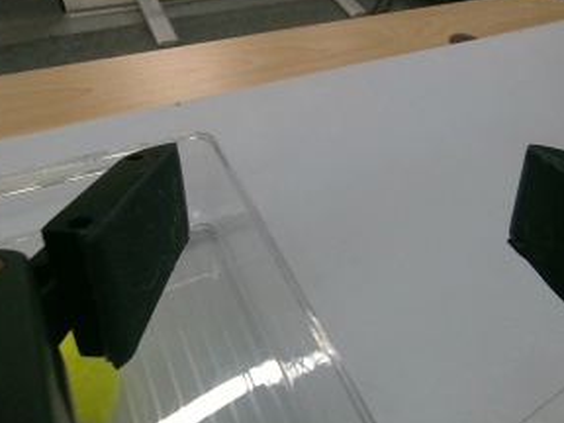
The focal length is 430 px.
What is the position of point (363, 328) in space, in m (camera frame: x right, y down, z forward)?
(0.046, 0.066, 0.237)

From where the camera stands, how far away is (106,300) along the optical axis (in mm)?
75

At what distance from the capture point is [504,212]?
0.30 metres

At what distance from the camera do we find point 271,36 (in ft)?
1.46

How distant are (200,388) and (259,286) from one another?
0.204ft

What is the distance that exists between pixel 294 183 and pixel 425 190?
97 millimetres

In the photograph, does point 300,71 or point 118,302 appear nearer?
point 118,302

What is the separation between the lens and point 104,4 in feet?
5.26

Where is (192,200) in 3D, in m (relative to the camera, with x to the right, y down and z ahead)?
(-0.056, -0.007, 0.280)

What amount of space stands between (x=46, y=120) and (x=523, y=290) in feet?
1.21

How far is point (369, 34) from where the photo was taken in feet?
1.53

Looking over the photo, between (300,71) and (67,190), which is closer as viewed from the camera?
(67,190)

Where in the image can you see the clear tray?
(282, 314)

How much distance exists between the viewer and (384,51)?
0.45 meters

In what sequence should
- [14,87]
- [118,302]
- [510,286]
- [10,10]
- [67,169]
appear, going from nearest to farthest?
[118,302]
[67,169]
[510,286]
[14,87]
[10,10]

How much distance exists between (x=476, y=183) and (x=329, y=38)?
0.24 meters

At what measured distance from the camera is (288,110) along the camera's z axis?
1.120 ft

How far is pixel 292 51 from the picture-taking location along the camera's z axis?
43.0cm
